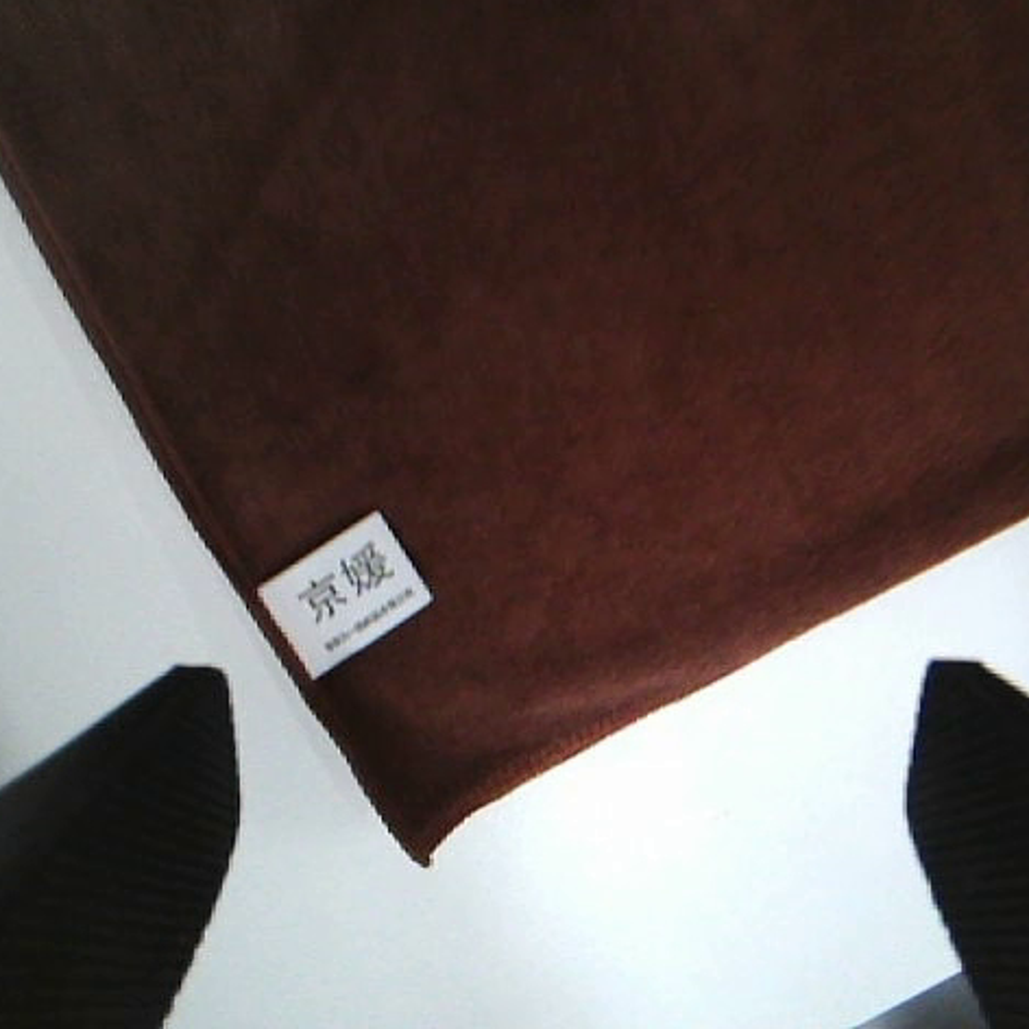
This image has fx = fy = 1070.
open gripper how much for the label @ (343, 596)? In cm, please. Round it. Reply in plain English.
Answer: For the label @ (343, 596), the width is 4 centimeters.
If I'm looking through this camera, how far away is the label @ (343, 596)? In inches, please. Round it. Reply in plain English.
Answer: The camera sees the label @ (343, 596) at a depth of 11 inches.
